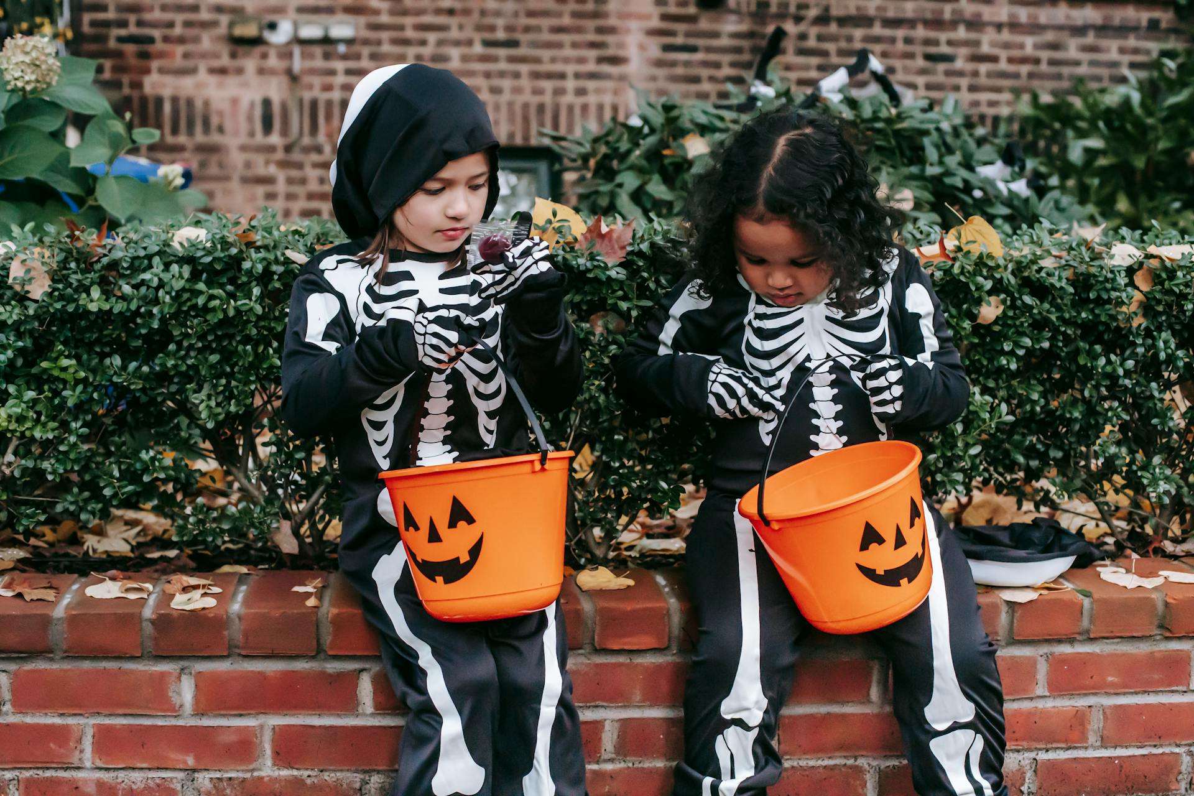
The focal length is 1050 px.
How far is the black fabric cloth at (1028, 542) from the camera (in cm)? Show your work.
Edge pixels: (957, 537), (1099, 548)
Real size ≈ 34.1 cm
Size in the image = sqrt((1099 - 957)^2 + (548 - 537)^2) = 142 px
Depth = focal length * real size / size in the image = 1050 * 34.1 / 142 = 252.1 cm
